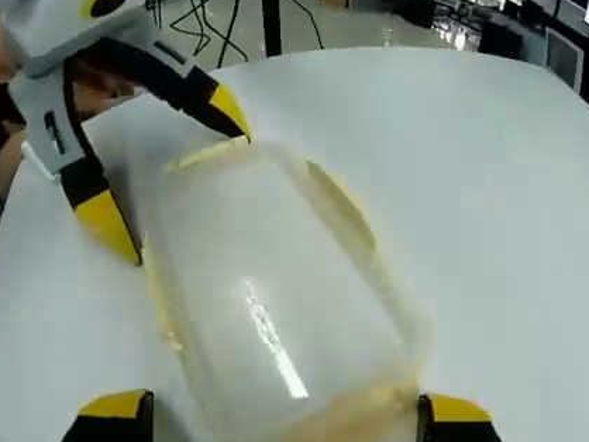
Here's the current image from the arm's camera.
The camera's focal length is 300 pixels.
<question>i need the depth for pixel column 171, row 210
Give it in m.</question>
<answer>0.180 m</answer>
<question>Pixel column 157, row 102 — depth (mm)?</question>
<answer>282 mm</answer>
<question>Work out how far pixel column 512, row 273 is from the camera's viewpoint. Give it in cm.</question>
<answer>15.1 cm</answer>
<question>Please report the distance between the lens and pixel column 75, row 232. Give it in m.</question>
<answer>0.171 m</answer>
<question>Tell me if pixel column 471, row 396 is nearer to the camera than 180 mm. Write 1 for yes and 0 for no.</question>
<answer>1</answer>
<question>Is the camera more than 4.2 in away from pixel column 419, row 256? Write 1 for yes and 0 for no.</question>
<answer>1</answer>
